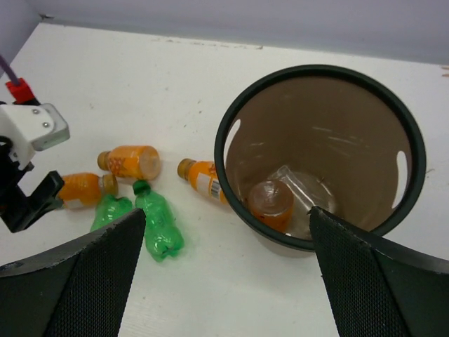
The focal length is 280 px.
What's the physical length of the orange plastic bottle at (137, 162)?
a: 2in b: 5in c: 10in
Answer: b
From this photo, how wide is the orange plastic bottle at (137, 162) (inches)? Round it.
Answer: 2in
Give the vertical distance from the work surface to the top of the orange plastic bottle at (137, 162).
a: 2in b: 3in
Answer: b
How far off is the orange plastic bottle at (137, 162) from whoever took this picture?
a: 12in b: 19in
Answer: b
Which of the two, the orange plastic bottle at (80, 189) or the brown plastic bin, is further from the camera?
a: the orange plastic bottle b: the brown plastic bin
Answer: a
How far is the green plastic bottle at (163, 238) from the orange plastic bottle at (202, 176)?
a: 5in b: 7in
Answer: a
